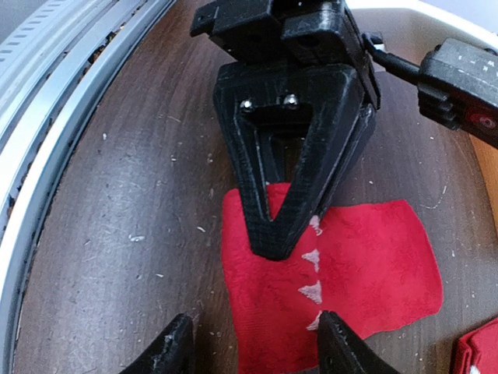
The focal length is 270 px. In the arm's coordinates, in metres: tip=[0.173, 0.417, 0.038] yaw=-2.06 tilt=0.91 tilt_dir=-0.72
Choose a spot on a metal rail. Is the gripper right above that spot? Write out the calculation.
Metal rail: at (56, 113)
Spot straight below the gripper: (256, 327)
Gap right in the image ≈ -0.127 m
Gap up in the image ≈ 0.114 m
Image right, in the arm's axes = (cos(yaw), sin(yaw)) = (cos(-2.06), sin(-2.06)) = (-0.470, -0.883)
Image up, in the arm's axes = (-sin(yaw), cos(yaw)) = (0.883, -0.470)
Move = gap right × image right + gap up × image up = -0.127 × (-0.470, -0.883) + 0.114 × (0.883, -0.470) = (0.160, 0.059) m
Goal = tip + move = (0.173, 0.417) + (0.160, 0.059) = (0.333, 0.476) m
Distance to move = √(0.160² + 0.059²) = 0.171 m
Lined up (within 0.02 m)? 0.171 ≥ 0.02, so no
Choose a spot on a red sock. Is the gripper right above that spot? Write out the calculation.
Red sock: at (362, 264)
Spot straight below the gripper: (256, 327)
Gap right in the image ≈ 0.065 m
Gap up in the image ≈ 0.028 m
Image right, in the arm's axes = (cos(yaw), sin(yaw)) = (cos(-2.06), sin(-2.06)) = (-0.470, -0.883)
Image up, in the arm's axes = (-sin(yaw), cos(yaw)) = (0.883, -0.470)
Move = gap right × image right + gap up × image up = 0.065 × (-0.470, -0.883) + 0.028 × (0.883, -0.470) = (-0.006, -0.071) m
Goal = tip + move = (0.173, 0.417) + (-0.006, -0.071) = (0.167, 0.346) m
Distance to move = √((-0.006)² + (-0.071)²) = 0.071 m
Lined up (within 0.02 m)? 0.071 ≥ 0.02, so no
